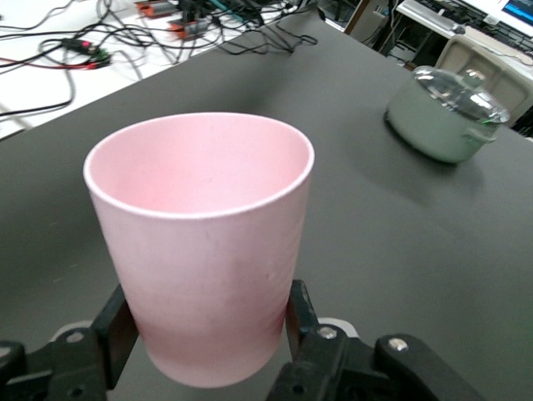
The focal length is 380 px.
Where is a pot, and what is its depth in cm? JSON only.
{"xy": [443, 114], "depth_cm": 83.5}
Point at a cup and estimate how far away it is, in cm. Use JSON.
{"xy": [198, 192], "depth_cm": 15.4}
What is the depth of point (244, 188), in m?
0.15
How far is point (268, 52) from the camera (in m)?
1.03
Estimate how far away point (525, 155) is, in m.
1.16
